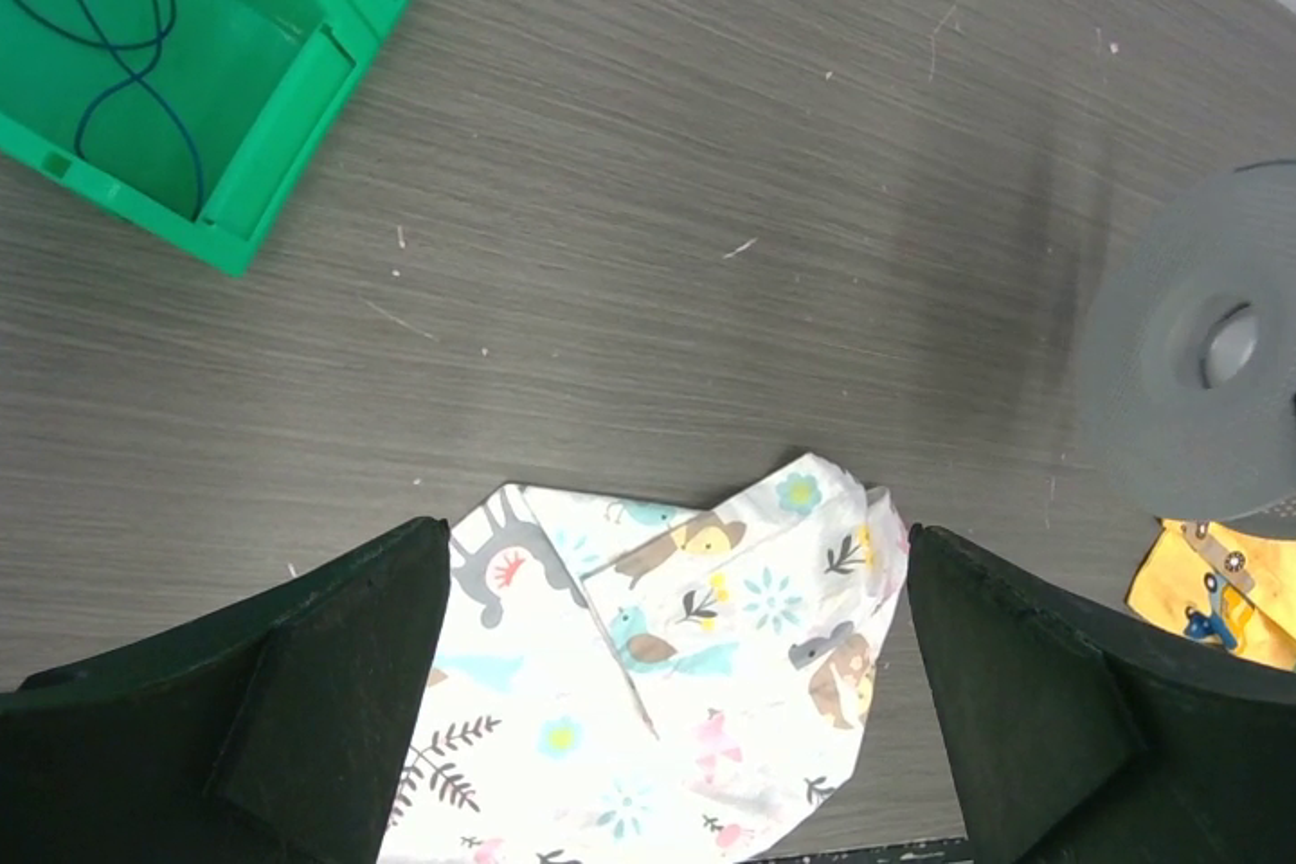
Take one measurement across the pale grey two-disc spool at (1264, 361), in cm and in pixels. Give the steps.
Physical size ≈ 18.7 cm
Endpoints: (1264, 164), (1264, 535)
Size in the image = 535 - 164 = 371 px
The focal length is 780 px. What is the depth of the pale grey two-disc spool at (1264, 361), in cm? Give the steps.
Depth = focal length × physical size / size in the image = 780 × 18.7 / 371 = 39.3 cm
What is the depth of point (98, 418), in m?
0.329
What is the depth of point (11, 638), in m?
0.322
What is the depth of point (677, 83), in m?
0.428
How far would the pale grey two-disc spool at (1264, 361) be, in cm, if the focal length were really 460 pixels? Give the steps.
Depth = focal length × physical size / size in the image = 460 × 18.7 / 371 = 23.2 cm
